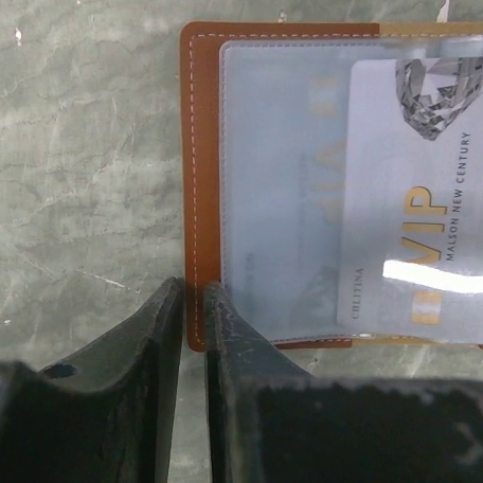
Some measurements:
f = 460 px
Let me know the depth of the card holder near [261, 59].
0.131 m.

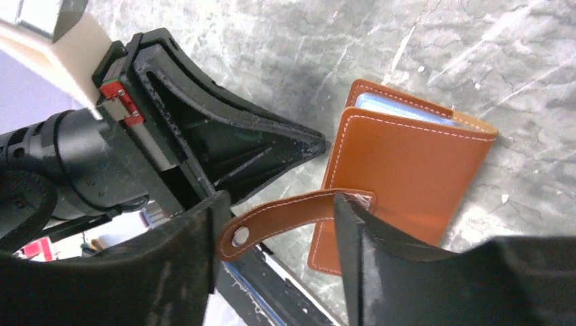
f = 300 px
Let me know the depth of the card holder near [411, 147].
0.143 m.

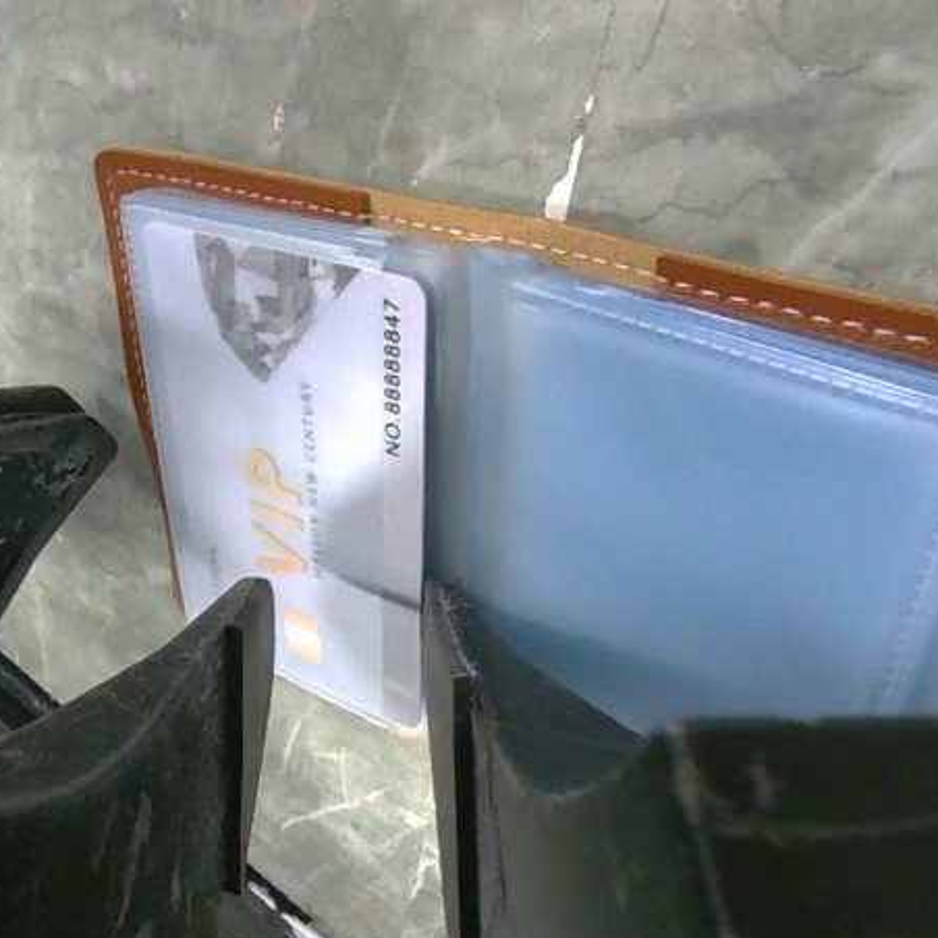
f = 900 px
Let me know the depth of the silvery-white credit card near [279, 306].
0.137 m.

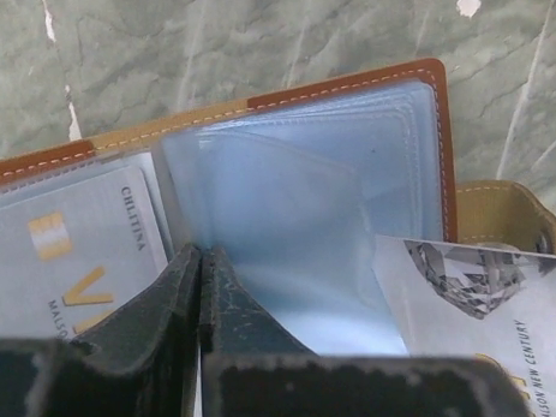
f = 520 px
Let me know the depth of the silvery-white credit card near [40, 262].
0.132 m.

